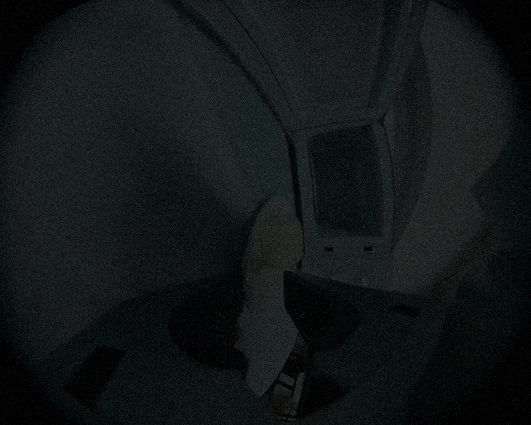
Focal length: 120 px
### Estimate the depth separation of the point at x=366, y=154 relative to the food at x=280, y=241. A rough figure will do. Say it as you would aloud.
sixteen centimetres

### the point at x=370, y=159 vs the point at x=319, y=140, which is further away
the point at x=319, y=140

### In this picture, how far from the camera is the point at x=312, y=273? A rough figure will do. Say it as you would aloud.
thirty centimetres

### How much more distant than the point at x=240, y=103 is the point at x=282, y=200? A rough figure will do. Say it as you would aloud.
seven centimetres

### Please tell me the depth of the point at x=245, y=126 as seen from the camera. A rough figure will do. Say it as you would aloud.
thirteen centimetres

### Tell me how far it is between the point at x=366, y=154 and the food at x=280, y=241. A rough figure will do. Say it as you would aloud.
thirty-nine centimetres

